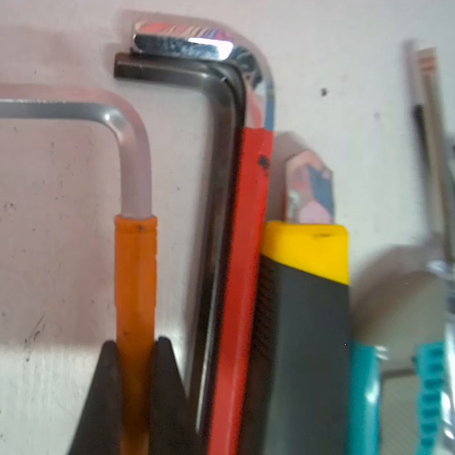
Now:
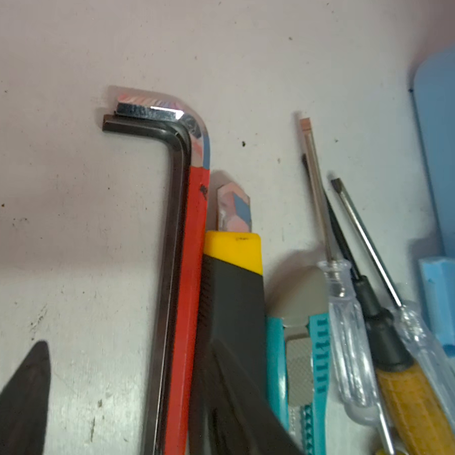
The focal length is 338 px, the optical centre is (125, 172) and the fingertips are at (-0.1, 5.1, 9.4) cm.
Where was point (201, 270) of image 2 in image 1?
[257, 276]
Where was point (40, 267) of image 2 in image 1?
[33, 268]
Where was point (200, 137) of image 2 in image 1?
[259, 84]
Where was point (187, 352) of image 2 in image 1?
[237, 388]
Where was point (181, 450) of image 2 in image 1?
out of view
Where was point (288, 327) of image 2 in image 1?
[385, 359]
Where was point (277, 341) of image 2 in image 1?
[367, 377]
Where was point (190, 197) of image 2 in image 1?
[243, 172]
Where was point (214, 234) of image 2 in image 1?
[279, 227]
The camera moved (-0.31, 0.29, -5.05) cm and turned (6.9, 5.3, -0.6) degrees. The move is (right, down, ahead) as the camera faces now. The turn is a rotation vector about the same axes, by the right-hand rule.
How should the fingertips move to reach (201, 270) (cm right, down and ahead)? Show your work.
Same point in image 1: (257, 276)
Lens distortion: small
Without the rotation = (257, 276) rotated by (-6.9, -5.3, 0.6) degrees = (226, 320)
Parallax in y = 320 - 270 = 50 px
Pixels from centre = 320 - 172 = 148 px
Depth = (focal length * move down - pixels from centre * move ahead) / parallax = (338 * 0.29 - 148 * (-5.05)) / 50 = (98.02 - (-747.4)) / 50 = 845.42 / 50 = 16.9 cm
Right of the camera: about 3.8 cm
Down from the camera: about 4.6 cm
Offset = (right, down, depth) - fingertips = (3.8, 4.6, 16.9) - (-0.1, 5.1, 9.4) = (3.9, -0.5, 7.5) cm
Between the fingers? no
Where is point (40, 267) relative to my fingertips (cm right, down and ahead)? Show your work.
Same point in image 1: (33, 268)
Lens distortion: small
Without the rotation = (33, 268) rotated by (-6.9, -5.3, 0.6) degrees = (-8, 316)
Parallax in y = 316 - 267 = 49 px
Pixels from centre = 316 - 172 = 144 px
Depth = (focal length * move down - pixels from centre * move ahead) / parallax = (338 * 0.29 - 144 * (-5.05)) / 49 = (98.02 - (-727.2)) / 49 = 825.22 / 49 = 16.8 cm
Right of the camera: about -4.2 cm
Down from the camera: about 4.4 cm
Offset = (right, down, depth) - fingertips = (-4.2, 4.4, 16.8) - (-0.1, 5.1, 9.4) = (-4.1, -0.7, 7.4) cm
Between the fingers? no
